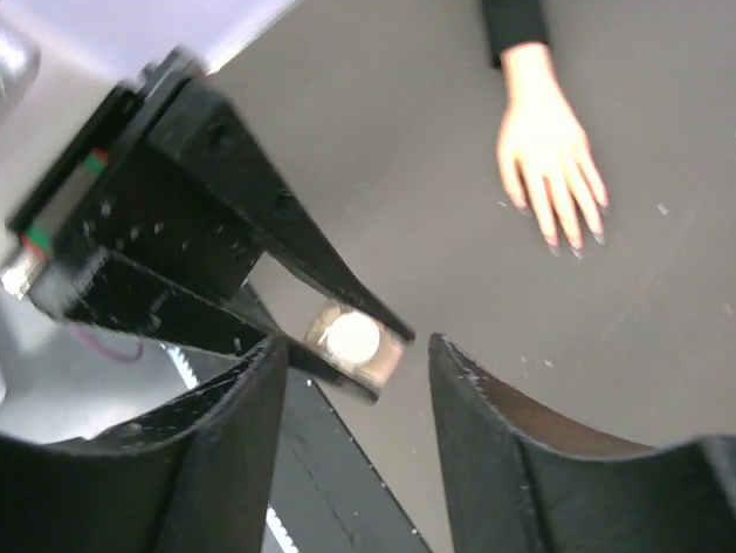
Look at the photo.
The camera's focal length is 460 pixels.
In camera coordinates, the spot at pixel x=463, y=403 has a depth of 9.4 centimetres.
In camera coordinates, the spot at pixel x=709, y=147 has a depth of 47.3 centimetres.
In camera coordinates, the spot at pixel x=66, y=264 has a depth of 10.9 centimetres.
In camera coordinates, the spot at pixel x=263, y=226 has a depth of 14.3 centimetres.
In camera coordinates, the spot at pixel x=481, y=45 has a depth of 55.3 centimetres.
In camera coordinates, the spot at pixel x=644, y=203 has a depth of 47.5 centimetres.
